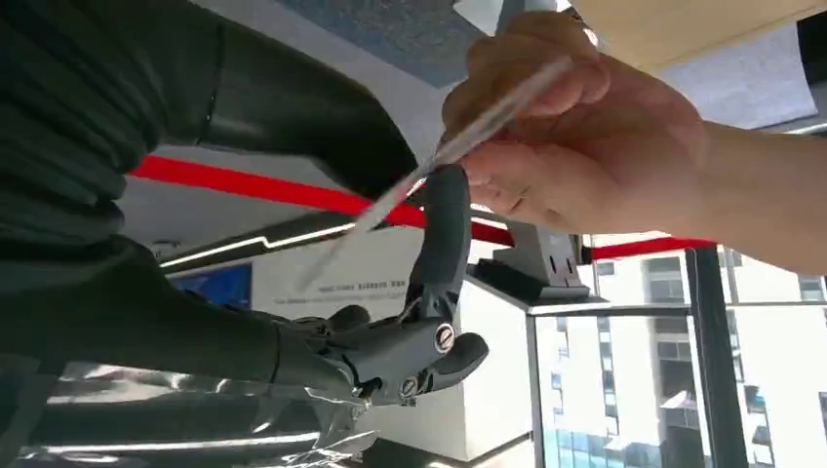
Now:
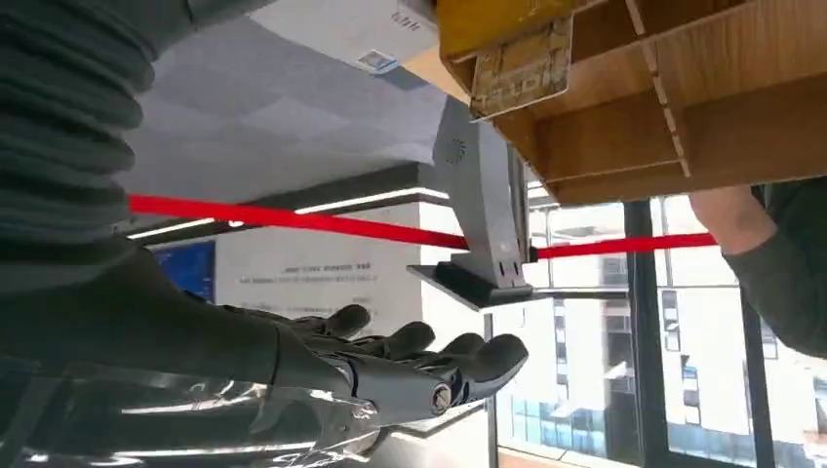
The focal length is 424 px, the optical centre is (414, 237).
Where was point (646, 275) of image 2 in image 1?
[710, 285]
